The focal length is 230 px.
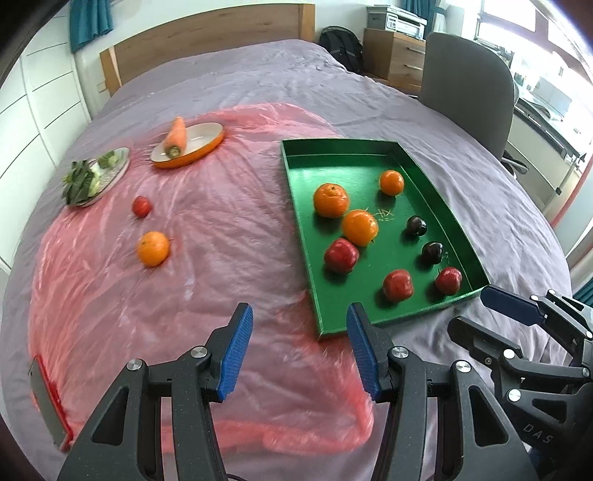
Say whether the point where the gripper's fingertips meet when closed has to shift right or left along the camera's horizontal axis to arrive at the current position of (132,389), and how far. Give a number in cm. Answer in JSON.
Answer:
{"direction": "left", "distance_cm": 5.5}

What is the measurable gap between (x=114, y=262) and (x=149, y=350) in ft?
0.495

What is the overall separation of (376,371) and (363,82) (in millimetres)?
1011

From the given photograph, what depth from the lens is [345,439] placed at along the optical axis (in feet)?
0.425

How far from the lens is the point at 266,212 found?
0.286 m

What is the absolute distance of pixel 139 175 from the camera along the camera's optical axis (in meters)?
0.367

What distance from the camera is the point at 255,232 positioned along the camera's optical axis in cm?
26.8

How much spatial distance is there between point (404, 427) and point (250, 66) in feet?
4.230

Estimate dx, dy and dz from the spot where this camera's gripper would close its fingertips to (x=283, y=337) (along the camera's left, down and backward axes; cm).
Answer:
(1.3, 4.6, -7.0)

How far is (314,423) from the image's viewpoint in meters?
0.155

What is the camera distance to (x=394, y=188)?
0.296 metres

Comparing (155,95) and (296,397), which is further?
(155,95)

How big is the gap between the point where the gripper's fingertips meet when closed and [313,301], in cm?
6.9

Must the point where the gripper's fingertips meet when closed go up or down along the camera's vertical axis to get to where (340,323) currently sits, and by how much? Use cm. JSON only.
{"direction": "down", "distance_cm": 3.7}

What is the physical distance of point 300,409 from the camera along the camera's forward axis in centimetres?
16.3

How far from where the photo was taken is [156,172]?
0.372 meters

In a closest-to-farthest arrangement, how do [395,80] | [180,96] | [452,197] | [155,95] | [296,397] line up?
[296,397], [452,197], [180,96], [155,95], [395,80]

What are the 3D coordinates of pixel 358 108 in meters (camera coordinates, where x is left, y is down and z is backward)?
(-0.170, -0.392, -0.526)

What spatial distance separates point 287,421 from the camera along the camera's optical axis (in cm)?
15.6

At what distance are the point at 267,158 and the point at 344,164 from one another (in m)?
0.128

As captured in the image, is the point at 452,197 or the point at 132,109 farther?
the point at 132,109

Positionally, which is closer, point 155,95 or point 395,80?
point 155,95

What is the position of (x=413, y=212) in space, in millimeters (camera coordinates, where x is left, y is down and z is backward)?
(-169, -55, -299)

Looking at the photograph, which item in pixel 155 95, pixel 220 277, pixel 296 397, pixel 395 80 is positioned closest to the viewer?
pixel 296 397

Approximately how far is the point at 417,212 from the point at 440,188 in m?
0.092

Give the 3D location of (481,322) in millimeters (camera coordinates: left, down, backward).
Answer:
(-220, 86, -195)

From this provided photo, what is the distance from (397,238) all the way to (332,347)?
0.160 metres
